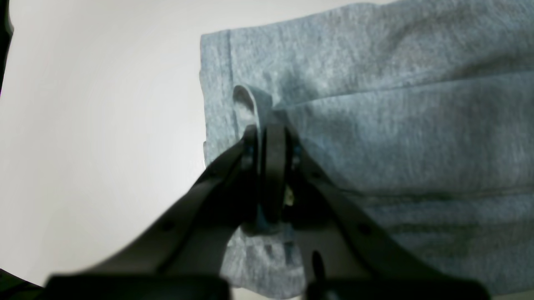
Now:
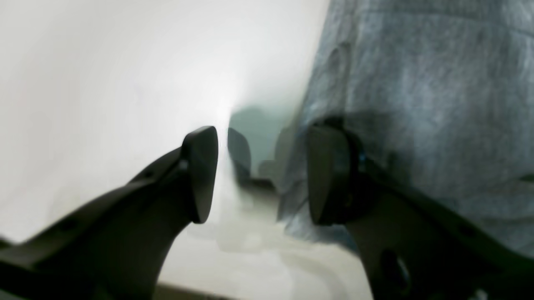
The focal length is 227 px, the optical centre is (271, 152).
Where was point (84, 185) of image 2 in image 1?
[62, 226]
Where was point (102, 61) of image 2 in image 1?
[75, 129]
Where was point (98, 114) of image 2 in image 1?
[72, 166]
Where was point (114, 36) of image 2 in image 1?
[81, 112]
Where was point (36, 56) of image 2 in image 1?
[38, 135]
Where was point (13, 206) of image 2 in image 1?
[13, 258]
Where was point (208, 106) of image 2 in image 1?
[137, 143]
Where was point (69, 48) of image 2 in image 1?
[56, 126]
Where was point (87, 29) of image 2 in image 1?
[66, 111]
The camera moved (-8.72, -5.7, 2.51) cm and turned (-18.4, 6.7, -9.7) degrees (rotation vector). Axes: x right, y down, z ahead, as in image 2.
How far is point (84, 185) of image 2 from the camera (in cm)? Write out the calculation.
Same point in image 1: (62, 226)
Lens distortion: small
With the camera's turn undone = (62, 226) rotated by (18.4, -6.7, 9.7) degrees = (10, 114)
Shift in x = 10 - 84 = -74 px
Pixels from centre = 10 - 271 = -261 px
Depth = (focal length × move right - pixels from centre × move ahead) / shift = (227 × (-8.72) - (-261) × 2.51) / (-74) = (-1979.44 - (-655.11)) / (-74) = -1324.33 / (-74) = 17.9 cm
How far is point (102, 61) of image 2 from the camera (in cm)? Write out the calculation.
Same point in image 1: (75, 129)
Lens distortion: small
With the camera's turn undone = (75, 129) rotated by (18.4, -6.7, 9.7) degrees = (8, -5)
Shift in x = 8 - 102 = -94 px
Pixels from centre = 8 - 271 = -263 px
Depth = (focal length × move right - pixels from centre × move ahead) / shift = (227 × (-8.72) - (-263) × 2.51) / (-94) = (-1979.44 - (-660.13)) / (-94) = -1319.31 / (-94) = 14.0 cm
